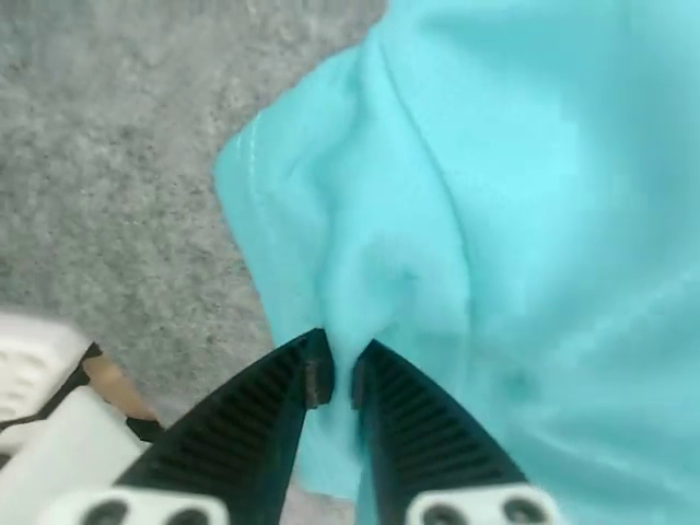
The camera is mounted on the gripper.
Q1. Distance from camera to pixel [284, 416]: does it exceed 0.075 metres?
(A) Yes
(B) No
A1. (A)

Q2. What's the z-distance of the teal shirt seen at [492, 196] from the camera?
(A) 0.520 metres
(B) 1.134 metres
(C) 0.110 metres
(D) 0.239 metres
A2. (C)

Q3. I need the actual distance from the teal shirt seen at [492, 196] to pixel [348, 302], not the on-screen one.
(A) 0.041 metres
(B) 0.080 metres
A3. (A)

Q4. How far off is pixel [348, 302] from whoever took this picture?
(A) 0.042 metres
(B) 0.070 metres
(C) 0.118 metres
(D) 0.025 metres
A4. (C)

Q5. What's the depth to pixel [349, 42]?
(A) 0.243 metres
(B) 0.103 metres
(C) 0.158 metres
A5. (B)

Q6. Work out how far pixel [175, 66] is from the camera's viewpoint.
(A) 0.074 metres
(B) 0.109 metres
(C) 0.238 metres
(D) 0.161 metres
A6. (B)

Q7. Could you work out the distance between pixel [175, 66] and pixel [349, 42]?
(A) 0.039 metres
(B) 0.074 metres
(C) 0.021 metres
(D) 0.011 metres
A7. (A)

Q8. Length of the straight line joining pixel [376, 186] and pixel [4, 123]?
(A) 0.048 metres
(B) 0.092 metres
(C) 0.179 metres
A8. (B)

